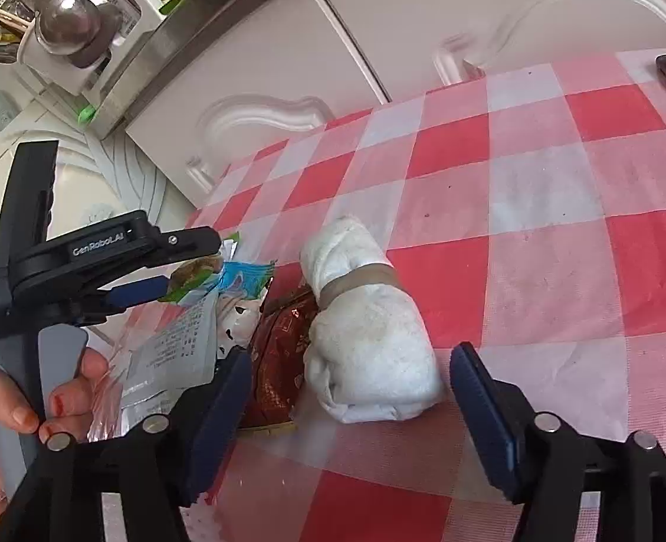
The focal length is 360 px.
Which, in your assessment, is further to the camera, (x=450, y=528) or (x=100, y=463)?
(x=450, y=528)

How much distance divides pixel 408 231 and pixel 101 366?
19.6cm

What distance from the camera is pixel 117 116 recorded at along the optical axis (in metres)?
0.433

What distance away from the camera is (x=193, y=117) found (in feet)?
1.395

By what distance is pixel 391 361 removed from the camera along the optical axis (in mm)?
110

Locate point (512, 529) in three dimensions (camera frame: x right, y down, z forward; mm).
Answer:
(54, 81, 80)

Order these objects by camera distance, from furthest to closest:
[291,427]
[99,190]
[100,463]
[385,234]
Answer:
1. [99,190]
2. [385,234]
3. [291,427]
4. [100,463]

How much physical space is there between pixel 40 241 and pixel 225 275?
12.7 cm

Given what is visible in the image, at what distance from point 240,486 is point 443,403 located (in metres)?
0.104

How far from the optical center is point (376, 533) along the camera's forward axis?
103mm

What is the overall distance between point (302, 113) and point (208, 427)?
0.359 meters

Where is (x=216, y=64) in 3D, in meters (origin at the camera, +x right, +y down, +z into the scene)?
(-0.134, -0.230, 0.344)

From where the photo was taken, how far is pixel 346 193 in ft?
0.820

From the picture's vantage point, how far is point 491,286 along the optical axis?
0.141m

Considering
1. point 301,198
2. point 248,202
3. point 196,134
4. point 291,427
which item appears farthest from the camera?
point 196,134

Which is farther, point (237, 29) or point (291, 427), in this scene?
point (237, 29)

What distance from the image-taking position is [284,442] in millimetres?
152

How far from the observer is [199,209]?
0.428m

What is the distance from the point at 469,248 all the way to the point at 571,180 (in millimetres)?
64

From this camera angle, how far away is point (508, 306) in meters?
0.130

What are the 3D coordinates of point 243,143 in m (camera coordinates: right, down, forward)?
(-0.117, -0.163, 0.435)

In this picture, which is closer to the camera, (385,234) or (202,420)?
(202,420)

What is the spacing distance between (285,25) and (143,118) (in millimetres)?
290
